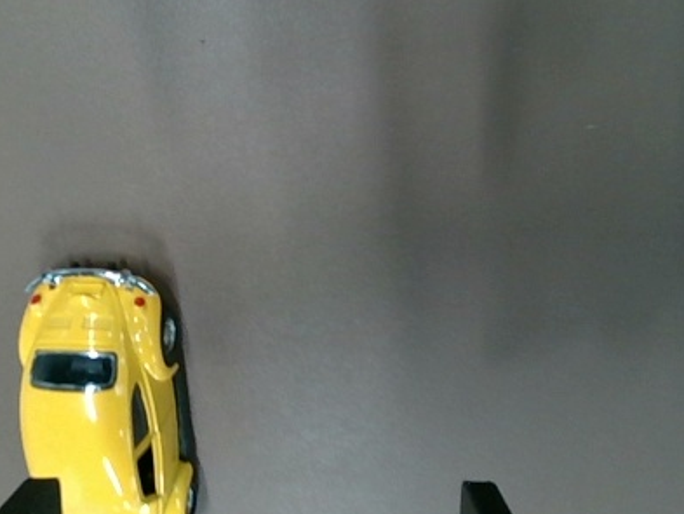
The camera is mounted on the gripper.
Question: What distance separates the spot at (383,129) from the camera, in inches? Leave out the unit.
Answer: 7.5

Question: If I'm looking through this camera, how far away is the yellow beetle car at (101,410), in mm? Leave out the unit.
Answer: 193

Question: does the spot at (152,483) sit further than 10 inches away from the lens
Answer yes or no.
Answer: No

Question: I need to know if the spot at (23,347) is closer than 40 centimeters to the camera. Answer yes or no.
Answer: Yes

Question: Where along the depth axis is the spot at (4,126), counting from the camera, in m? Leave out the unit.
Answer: 0.195

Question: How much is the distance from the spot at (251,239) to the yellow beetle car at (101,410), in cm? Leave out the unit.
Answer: 6.6

